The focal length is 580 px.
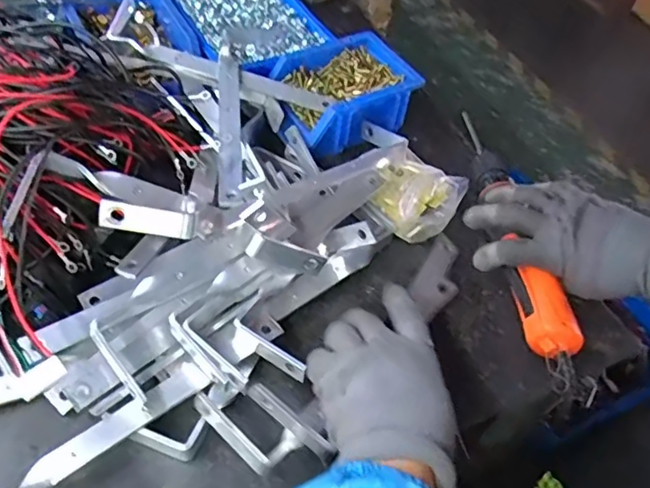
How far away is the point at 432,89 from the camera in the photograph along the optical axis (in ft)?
6.901

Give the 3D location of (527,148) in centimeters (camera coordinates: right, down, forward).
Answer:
(66.3, -31.1, 190.2)

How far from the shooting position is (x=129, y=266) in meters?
0.485

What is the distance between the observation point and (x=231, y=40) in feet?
2.146

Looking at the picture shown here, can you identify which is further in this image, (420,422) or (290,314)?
(290,314)

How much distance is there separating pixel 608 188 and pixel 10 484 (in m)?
1.825

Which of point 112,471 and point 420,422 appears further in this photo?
point 112,471

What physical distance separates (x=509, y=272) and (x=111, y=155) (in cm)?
35.3

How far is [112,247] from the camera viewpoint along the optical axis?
1.640ft

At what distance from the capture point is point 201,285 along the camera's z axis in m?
0.485

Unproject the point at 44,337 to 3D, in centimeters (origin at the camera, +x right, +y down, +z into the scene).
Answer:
(-20.9, 7.0, 43.4)

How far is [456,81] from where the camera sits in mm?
2111

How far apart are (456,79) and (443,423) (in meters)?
1.937

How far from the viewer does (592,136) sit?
6.186ft

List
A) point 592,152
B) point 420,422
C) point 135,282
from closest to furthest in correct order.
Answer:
point 420,422 < point 135,282 < point 592,152

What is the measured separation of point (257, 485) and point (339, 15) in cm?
63.6

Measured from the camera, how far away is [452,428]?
365 millimetres

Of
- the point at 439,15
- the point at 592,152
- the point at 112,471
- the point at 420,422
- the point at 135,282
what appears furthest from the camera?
the point at 439,15

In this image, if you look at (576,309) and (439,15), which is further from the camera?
(439,15)

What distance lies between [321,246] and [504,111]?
1.734 m

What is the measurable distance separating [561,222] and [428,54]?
180.1 cm

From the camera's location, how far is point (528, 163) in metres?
1.904

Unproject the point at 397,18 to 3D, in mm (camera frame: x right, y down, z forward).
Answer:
(260, -809, 2082)
